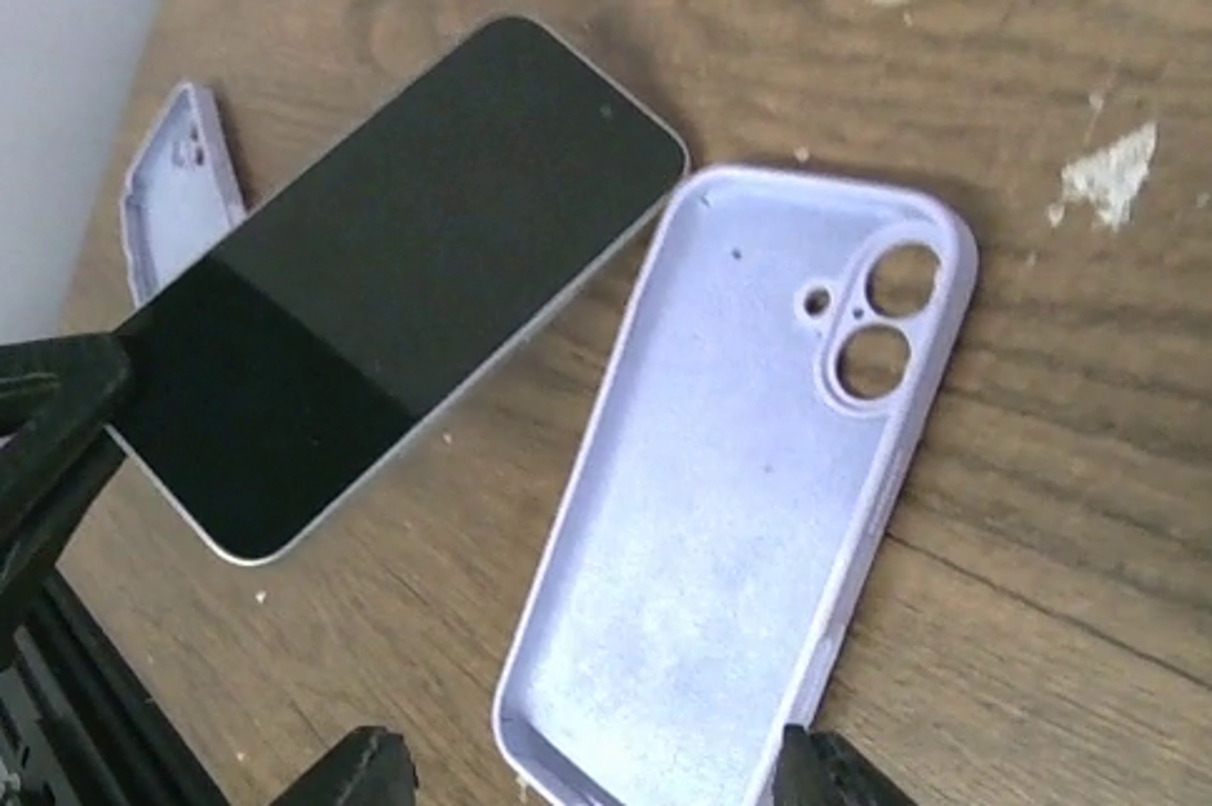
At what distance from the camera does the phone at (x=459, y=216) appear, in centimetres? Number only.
23.3
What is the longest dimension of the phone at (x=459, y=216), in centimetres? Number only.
14.4
